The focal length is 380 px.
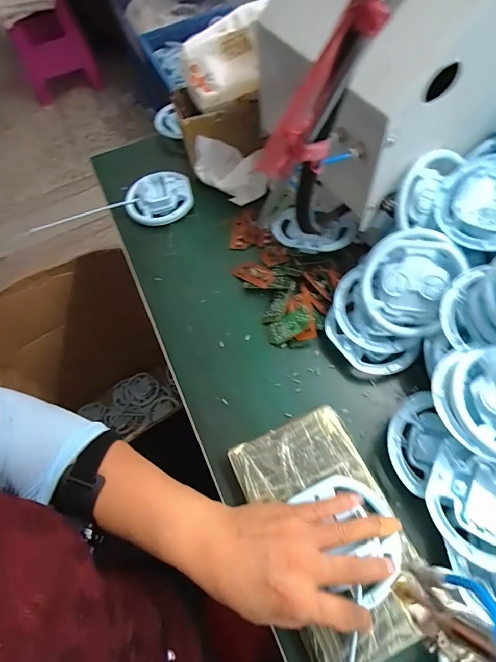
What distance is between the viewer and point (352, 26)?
19.8cm

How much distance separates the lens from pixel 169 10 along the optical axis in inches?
60.88

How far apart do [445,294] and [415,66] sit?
209 mm

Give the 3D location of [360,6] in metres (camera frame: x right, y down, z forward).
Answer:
(0.056, -0.161, 0.190)

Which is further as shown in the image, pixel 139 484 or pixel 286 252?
pixel 286 252

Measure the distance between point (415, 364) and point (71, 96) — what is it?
207.2cm

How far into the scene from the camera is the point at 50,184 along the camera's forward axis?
1.665 meters

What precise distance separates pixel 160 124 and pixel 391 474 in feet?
2.065

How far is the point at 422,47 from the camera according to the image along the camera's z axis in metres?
0.323

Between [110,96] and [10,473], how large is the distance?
1964mm

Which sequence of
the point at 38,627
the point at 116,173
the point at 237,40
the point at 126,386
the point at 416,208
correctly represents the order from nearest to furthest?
the point at 38,627 < the point at 416,208 < the point at 237,40 < the point at 116,173 < the point at 126,386

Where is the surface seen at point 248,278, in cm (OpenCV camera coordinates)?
(0.1, -6.9, 50.3)

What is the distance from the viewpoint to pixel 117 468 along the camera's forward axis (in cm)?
32.0

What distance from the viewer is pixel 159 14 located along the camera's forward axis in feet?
5.035

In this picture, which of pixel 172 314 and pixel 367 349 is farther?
pixel 172 314

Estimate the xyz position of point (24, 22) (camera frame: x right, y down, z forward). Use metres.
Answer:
(-0.856, -1.180, 1.461)

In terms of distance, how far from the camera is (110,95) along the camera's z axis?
1.773 meters

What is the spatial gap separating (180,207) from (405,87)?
327mm

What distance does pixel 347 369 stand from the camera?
449 mm

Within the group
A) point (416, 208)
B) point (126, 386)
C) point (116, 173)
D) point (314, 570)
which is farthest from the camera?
point (126, 386)

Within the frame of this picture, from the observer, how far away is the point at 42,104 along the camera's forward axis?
6.051 feet

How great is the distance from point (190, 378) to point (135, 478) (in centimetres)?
15.1

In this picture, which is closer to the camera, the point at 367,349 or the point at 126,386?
the point at 367,349
